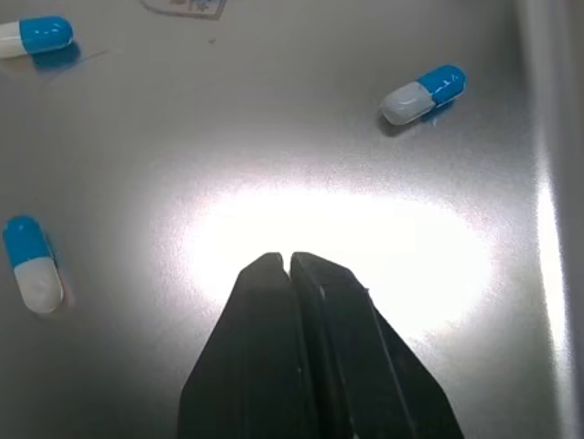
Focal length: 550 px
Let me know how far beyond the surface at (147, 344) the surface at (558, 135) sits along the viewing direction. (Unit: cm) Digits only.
2.1

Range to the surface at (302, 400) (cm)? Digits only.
6.3

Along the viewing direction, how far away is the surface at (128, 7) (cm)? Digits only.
13.0

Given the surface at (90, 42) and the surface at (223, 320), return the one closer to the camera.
surface at (223, 320)

